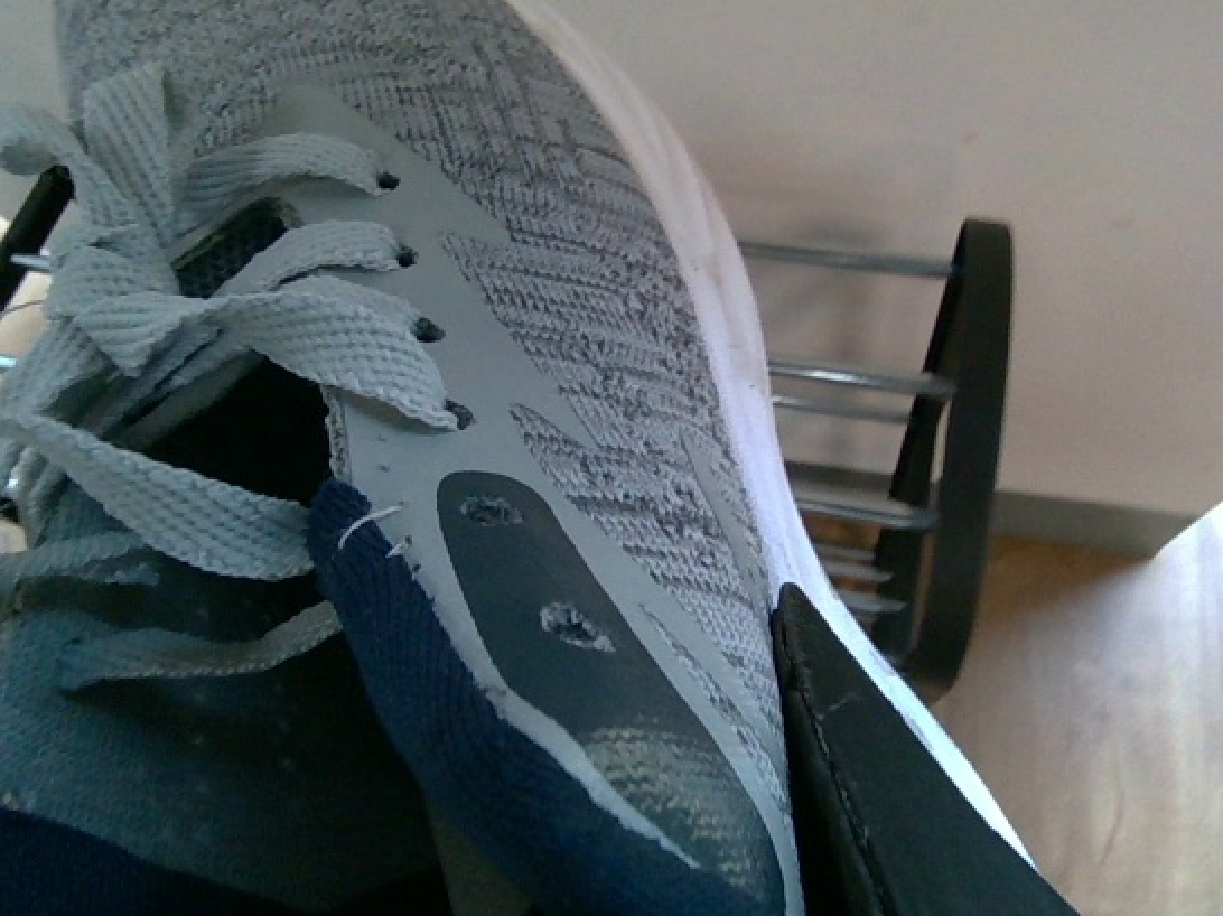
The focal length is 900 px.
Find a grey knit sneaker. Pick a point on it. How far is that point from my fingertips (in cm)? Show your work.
Where the fingertips would meet: pixel (755, 614), depth ≈ 10.0 cm
Grey knit sneaker: pixel (543, 565), depth ≈ 7.0 cm
Forward = object depth − fingertip depth = 7.0 − 10.0 = -3.0 cm
Right of the fingertips ≈ -1.9 cm
Down from the fingertips ≈ -1.1 cm
Total distance = √(forward² + right² + down²) = √((-3.0)² + (-1.9)² + (-1.1)²) = 3.7 cm
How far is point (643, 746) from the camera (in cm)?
6.4
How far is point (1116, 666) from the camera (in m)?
0.768
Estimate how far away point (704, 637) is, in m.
0.076
